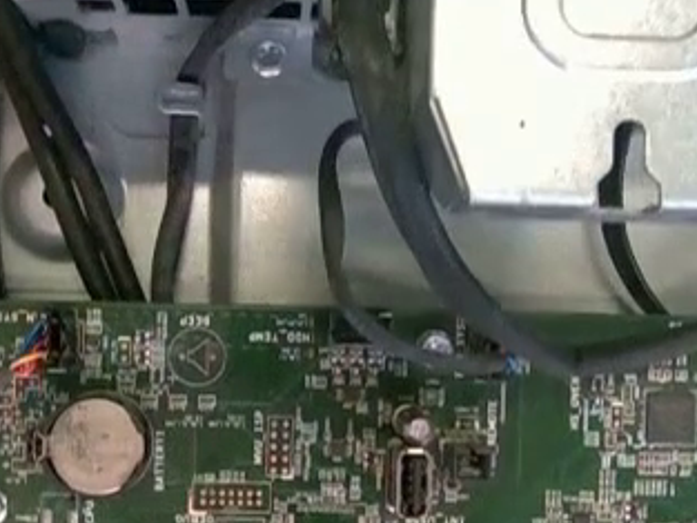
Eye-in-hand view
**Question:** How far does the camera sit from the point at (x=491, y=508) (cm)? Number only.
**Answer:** 18.8

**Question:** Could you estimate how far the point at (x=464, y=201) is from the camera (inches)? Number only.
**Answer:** 4.4

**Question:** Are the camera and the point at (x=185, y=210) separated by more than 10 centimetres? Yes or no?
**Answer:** Yes.

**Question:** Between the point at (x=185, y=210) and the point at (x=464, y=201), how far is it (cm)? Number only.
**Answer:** 10.5

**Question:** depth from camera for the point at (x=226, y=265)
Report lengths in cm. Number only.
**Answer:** 20.2

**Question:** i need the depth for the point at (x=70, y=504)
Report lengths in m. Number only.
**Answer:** 0.180

